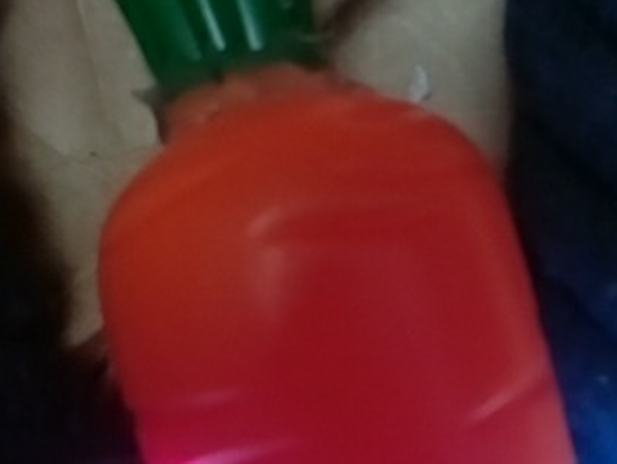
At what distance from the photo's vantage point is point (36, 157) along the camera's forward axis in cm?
7.4

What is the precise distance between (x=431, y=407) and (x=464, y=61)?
32 millimetres

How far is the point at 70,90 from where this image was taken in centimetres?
7.2

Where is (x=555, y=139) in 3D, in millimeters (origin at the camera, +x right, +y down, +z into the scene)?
(20, -8, 58)

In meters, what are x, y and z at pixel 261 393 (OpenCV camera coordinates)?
(-0.003, 0.012, 0.053)

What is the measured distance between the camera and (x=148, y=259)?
5.6cm

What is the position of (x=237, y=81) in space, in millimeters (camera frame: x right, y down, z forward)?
(-6, -12, 59)

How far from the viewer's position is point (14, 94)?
7.3cm

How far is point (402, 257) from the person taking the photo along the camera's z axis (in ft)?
0.171

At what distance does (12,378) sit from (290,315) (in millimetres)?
29

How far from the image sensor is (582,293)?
0.057 metres

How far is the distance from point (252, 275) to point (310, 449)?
0.044 feet

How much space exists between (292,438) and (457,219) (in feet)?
0.065

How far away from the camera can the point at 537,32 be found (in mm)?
57

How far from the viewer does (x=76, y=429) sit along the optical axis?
0.231 ft

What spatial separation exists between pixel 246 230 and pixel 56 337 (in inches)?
1.20

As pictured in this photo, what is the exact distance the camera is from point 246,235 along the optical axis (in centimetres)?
5.2

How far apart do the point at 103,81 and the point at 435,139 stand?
0.034m
